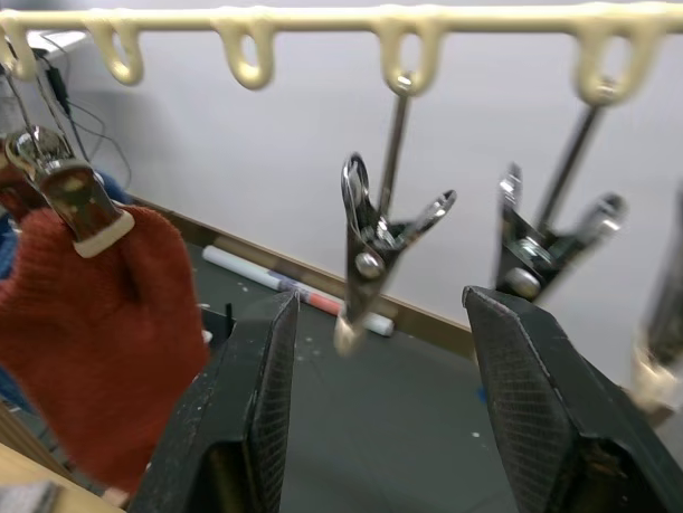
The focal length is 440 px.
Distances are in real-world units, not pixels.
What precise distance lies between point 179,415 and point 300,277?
3.730ft

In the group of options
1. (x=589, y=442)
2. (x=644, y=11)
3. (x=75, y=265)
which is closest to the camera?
(x=589, y=442)

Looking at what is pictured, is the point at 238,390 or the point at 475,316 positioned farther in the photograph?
the point at 475,316

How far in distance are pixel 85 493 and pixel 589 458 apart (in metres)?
0.311

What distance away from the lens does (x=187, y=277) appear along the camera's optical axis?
0.216 meters

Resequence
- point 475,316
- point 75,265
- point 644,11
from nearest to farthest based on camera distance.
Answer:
1. point 475,316
2. point 644,11
3. point 75,265

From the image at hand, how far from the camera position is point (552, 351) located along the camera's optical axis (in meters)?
0.071

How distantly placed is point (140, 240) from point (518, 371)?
0.168 metres

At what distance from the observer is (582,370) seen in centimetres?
6.8

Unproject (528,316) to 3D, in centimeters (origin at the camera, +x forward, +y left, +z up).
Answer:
(8.0, -3.4, -1.1)

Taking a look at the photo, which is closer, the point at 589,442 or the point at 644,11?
the point at 589,442

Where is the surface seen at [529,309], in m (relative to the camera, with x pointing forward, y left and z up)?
(0.082, -0.035, -0.010)

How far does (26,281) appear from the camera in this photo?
0.573 feet

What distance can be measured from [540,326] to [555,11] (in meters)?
0.109

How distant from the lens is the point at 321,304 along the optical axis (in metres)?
1.157

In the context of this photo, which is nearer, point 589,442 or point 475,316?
point 589,442

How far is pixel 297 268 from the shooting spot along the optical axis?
46.36 inches

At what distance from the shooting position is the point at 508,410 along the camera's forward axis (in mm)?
79

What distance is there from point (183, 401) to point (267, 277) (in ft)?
3.782

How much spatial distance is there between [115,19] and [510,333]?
15.6 cm

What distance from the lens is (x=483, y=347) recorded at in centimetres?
9.5

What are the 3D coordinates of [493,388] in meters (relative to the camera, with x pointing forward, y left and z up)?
(0.088, -0.031, -0.027)

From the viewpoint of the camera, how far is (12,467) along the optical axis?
0.280m
